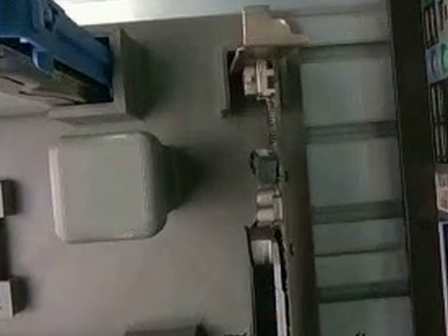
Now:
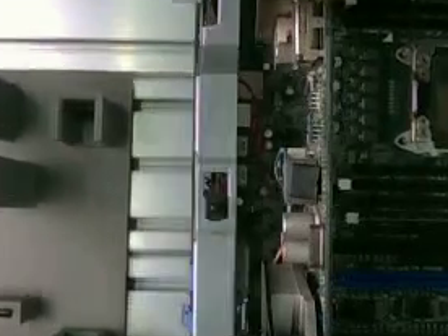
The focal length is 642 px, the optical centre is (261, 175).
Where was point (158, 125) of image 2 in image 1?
[331, 81]
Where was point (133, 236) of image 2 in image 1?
[316, 232]
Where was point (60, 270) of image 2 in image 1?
[228, 288]
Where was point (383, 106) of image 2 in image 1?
out of view
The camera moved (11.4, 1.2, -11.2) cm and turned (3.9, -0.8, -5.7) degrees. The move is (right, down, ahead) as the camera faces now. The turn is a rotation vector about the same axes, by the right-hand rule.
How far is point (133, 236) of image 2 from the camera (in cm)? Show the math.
In image 1: (316, 232)
Lens distortion: small
Corrected for the turn = (316, 232) rotated by (-3.9, 0.8, 5.7) degrees = (317, 282)
Disparity in x = 317 - 133 = 184 px
Pixels from centre = 317 - 261 = 56 px
Depth = (focal length · move right - pixels from centre · move ahead) / disparity = (642 · 11.4 - 56 · (-11.2)) / 184 = (7318.8 - (-627.2)) / 184 = 7946 / 184 = 43.2 cm
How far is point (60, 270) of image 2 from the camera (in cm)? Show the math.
In image 1: (228, 288)
Lens distortion: small
Corrected for the turn = (228, 288) rotated by (-3.9, 0.8, 5.7) degrees = (223, 330)
Disparity in x = 223 - 60 = 163 px
Pixels from centre = 223 - 261 = -38 px
Depth = (focal length · move right - pixels from centre · move ahead) / disparity = (642 · 11.4 - (-38) · (-11.2)) / 163 = (7318.8 - 425.6) / 163 = 6893.2 / 163 = 42.3 cm
